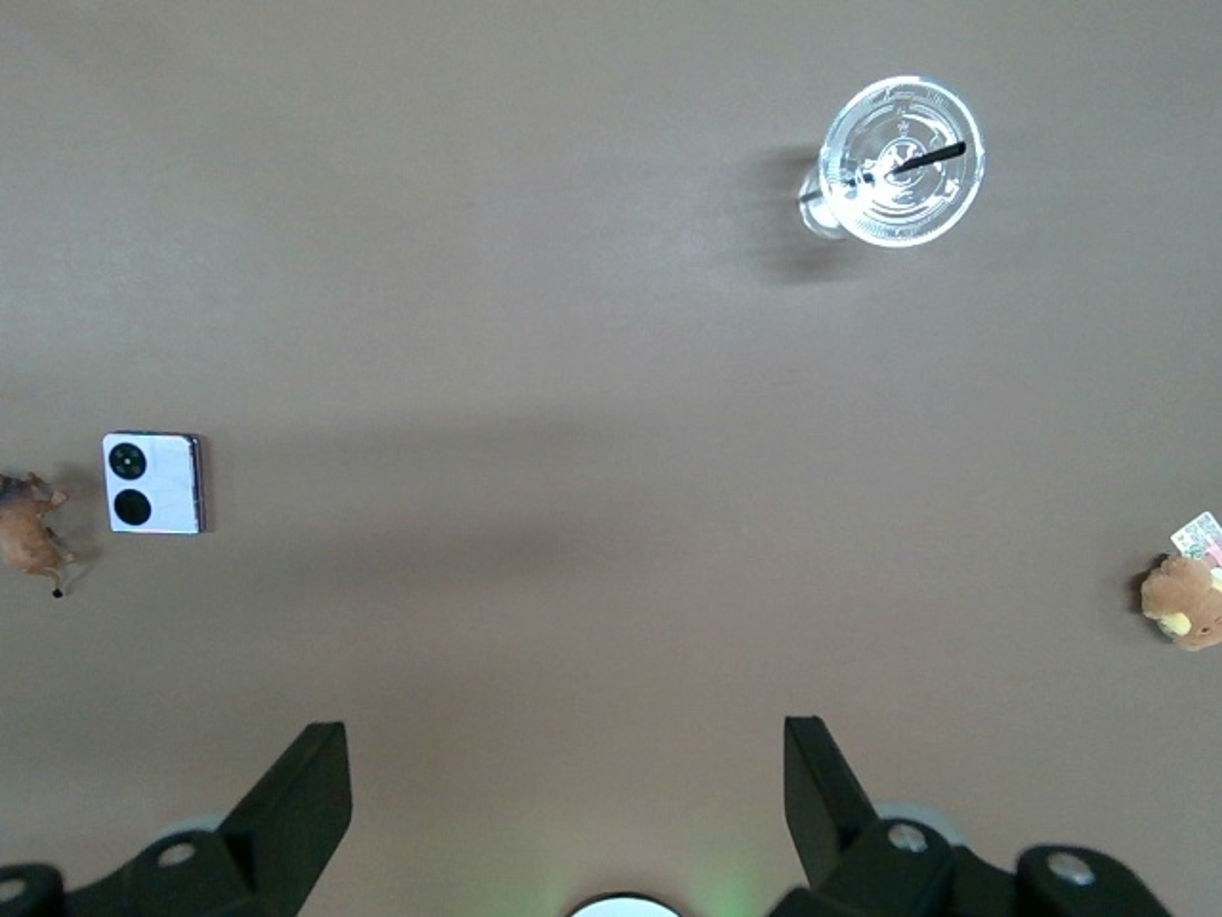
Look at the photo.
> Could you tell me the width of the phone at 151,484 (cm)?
8.0cm
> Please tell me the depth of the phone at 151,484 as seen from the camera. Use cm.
61.5cm
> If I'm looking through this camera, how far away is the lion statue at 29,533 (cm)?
61.2cm
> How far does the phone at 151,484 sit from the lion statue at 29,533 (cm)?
10.9cm
